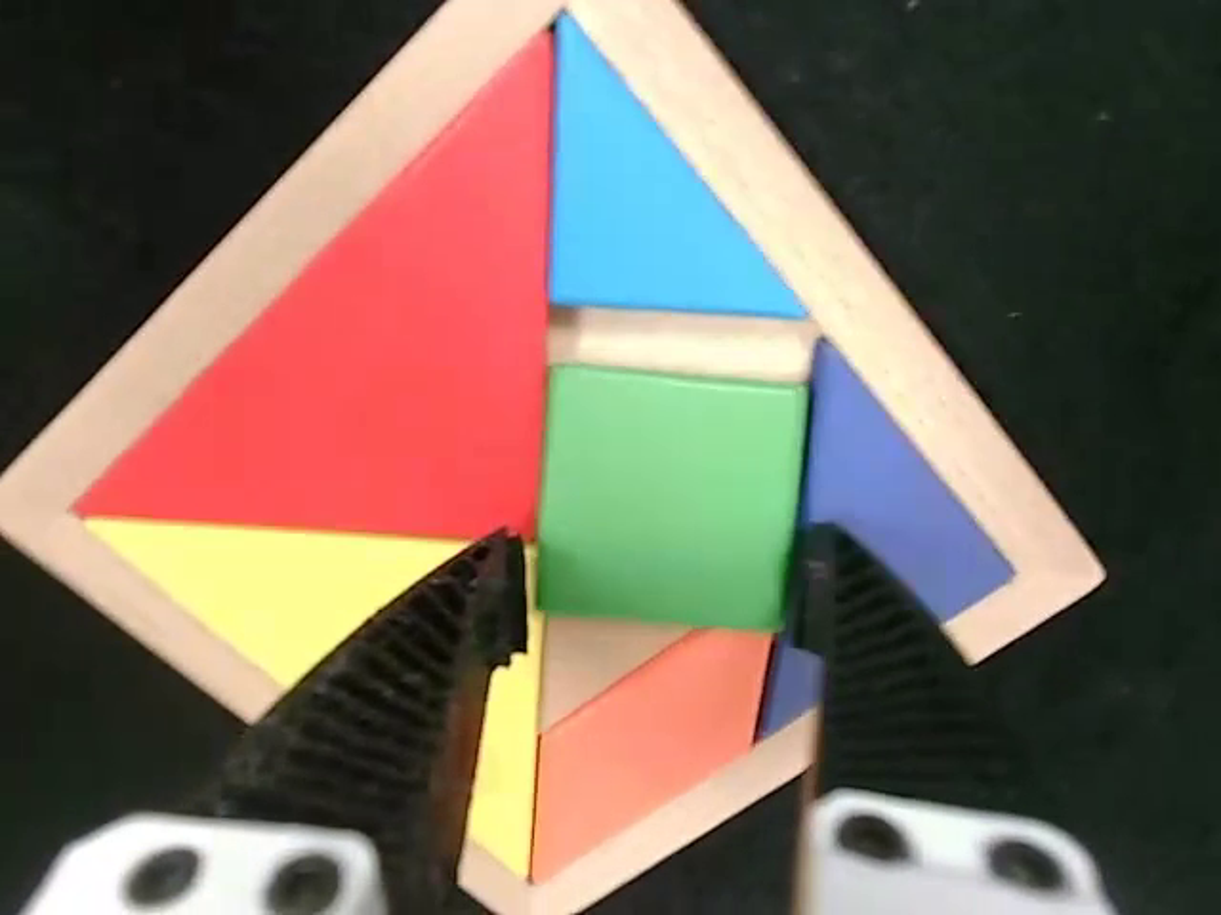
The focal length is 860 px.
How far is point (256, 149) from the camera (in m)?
0.12
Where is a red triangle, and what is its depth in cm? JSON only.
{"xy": [363, 363], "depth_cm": 12.3}
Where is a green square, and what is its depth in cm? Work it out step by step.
Location: (668, 498)
Endpoints: (543, 487), (796, 508)
Apparent size = √((796 − 543)² + (508 − 487)²) = 254 px
Physical size ≈ 3.8 cm
Distance from the camera = focal length × physical size / apparent size = 860 × 3.8 / 254 = 12.9 cm
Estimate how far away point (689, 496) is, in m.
0.13
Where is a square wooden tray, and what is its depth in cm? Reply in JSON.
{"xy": [170, 408], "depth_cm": 12.6}
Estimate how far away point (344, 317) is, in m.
0.12
